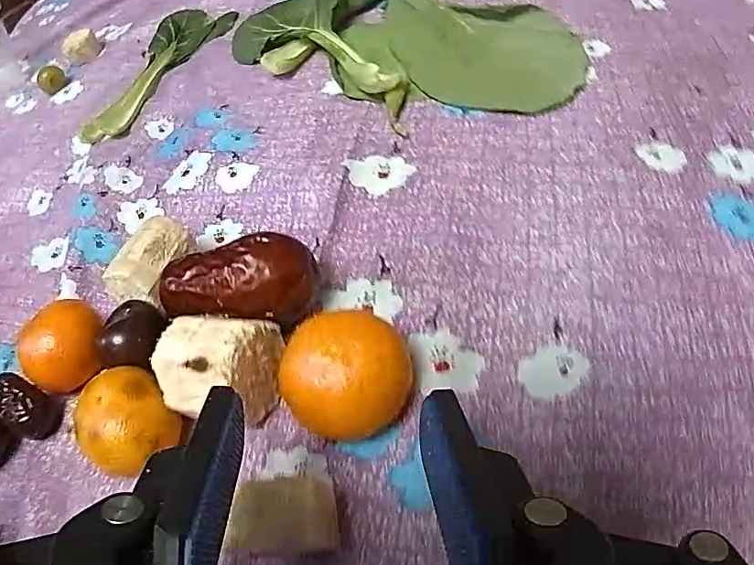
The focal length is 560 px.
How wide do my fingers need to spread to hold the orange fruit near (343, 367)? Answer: 1.4 inches.
